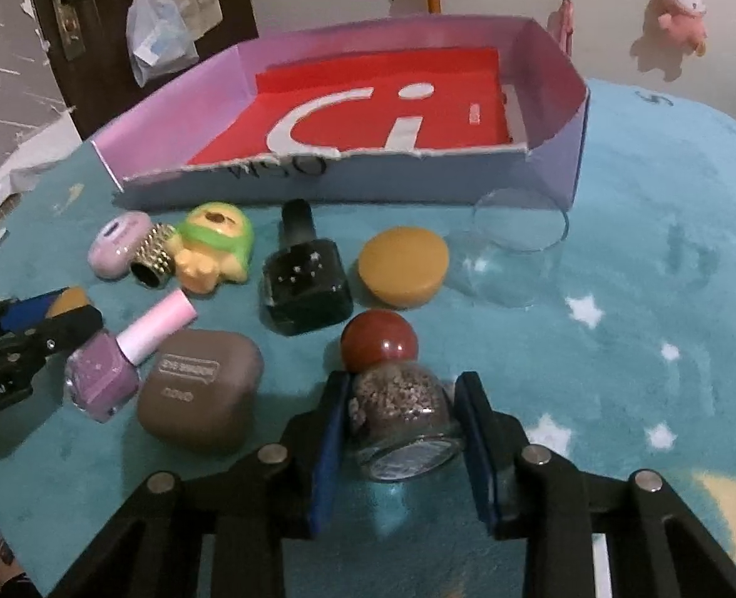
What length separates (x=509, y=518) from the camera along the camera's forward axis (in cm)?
6.2

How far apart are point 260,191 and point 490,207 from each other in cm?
12.9

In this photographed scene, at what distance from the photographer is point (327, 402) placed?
0.325 ft

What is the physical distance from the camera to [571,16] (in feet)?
2.447

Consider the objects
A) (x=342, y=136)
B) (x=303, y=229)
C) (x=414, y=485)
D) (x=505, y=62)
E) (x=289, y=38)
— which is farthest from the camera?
(x=289, y=38)

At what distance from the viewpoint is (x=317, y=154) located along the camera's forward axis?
0.174 meters

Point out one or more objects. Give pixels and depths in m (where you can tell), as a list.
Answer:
- red ball stopper (378,339): 0.119 m
- clear glass (516,252)
- black polish bottle (304,284): 0.149 m

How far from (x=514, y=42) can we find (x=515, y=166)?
0.732ft

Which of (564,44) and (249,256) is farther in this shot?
(564,44)

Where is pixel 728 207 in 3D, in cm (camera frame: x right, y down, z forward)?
(23.0, -5.7, 15.9)

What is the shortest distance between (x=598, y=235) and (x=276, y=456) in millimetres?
172

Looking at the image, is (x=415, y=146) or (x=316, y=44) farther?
(x=316, y=44)

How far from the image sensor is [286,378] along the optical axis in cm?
14.5

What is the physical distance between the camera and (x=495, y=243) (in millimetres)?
171

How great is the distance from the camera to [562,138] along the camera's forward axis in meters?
0.144

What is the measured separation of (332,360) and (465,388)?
6.2 centimetres

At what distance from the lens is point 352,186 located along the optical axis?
194mm

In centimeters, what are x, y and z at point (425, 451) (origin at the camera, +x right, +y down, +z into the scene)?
(1.4, 4.0, 9.4)
